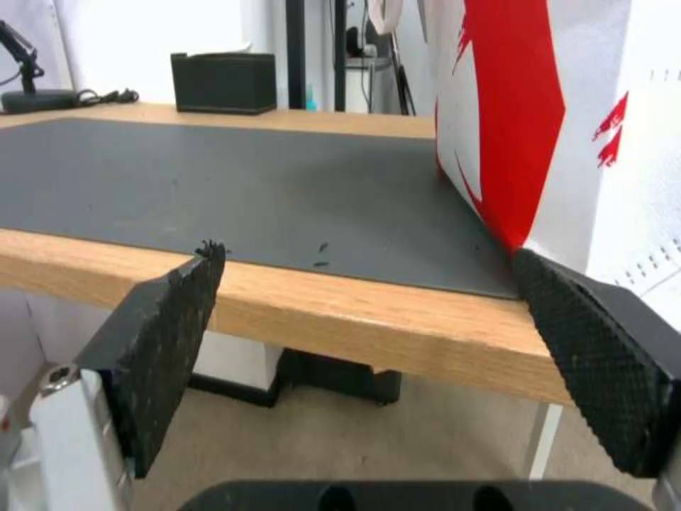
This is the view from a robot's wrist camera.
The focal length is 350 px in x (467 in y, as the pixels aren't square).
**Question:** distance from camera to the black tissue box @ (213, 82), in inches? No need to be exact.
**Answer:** 30 in.

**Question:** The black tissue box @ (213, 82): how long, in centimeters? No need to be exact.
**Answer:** 23 cm.

